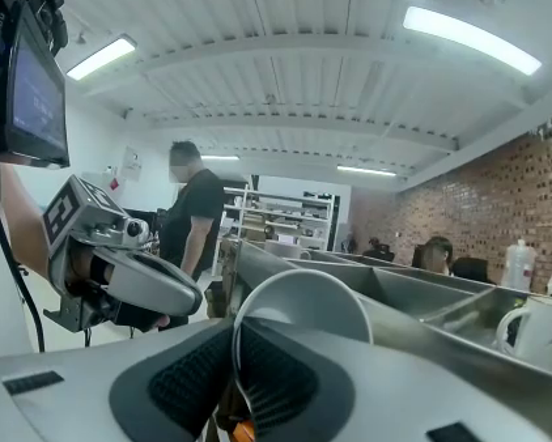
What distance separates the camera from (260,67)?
1.766 meters

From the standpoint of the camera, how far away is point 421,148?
2626 millimetres

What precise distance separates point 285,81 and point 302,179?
1989mm

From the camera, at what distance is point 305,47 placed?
133.0 cm

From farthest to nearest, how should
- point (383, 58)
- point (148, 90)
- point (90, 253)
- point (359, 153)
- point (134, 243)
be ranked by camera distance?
1. point (359, 153)
2. point (148, 90)
3. point (383, 58)
4. point (134, 243)
5. point (90, 253)

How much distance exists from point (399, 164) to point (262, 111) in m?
2.629

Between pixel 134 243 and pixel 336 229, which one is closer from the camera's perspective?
pixel 134 243

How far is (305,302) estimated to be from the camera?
0.132 meters

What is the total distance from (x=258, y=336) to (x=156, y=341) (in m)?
0.049

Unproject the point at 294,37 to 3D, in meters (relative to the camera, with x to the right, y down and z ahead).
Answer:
(0.221, -1.550, 1.327)

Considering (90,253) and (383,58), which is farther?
(383,58)

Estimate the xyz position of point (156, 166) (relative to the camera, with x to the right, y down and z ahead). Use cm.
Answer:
(-232.7, -108.2, 335.4)

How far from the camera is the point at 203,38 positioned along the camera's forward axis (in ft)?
4.525

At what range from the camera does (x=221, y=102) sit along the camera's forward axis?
2494 mm

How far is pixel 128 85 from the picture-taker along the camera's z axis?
195.2 cm

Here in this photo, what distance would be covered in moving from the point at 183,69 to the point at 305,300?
8.734ft

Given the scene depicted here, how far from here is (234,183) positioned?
12.926 ft

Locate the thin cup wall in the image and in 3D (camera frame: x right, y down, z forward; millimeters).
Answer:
(302,304), at (19, 57, 132)
